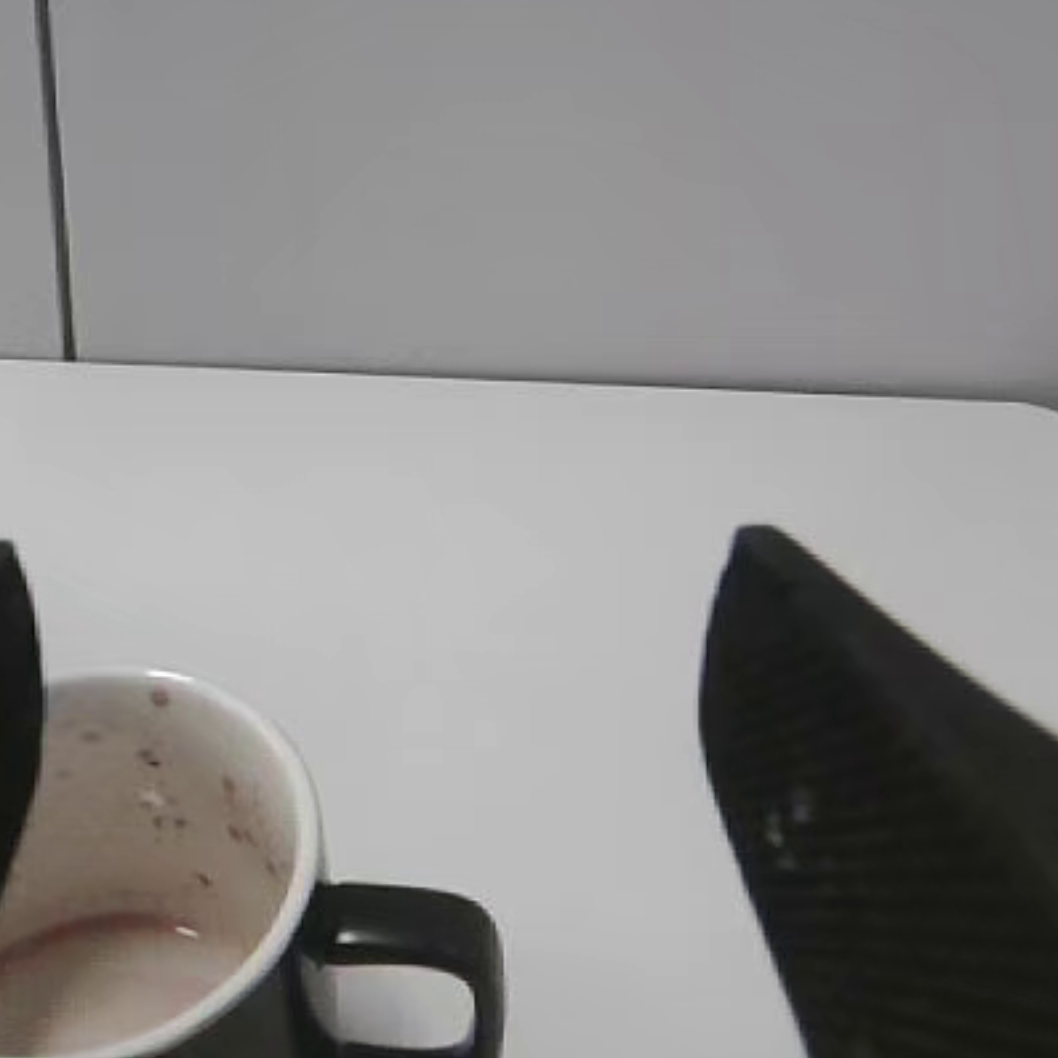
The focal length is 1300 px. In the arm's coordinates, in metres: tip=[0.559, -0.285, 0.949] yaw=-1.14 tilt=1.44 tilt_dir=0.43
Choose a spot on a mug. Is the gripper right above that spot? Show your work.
Mug: pixel (171, 926)
Going straight down, the gripper lands: below the image
Gap right in the image ≈ -0.041 m
Gap up in the image ≈ 0.090 m
Image right, in the arm's axes = (cos(yaw), sin(yaw)) = (cos(-1.14), sin(-1.14)) = (0.418, -0.909)
Image up, in the arm's axes = (-sin(yaw), cos(yaw)) = (0.909, 0.418)
Move = gap right × image right + gap up × image up = -0.041 × (0.418, -0.909) + 0.090 × (0.909, 0.418) = (0.065, 0.075) m
New position = tip + move = (0.559, -0.285) + (0.065, 0.075) = (0.624, -0.210) m
Length of the move = √(0.065² + 0.075²) = 0.099 m
Lined up (within 0.02 m)? 0.099 ≥ 0.02, so no
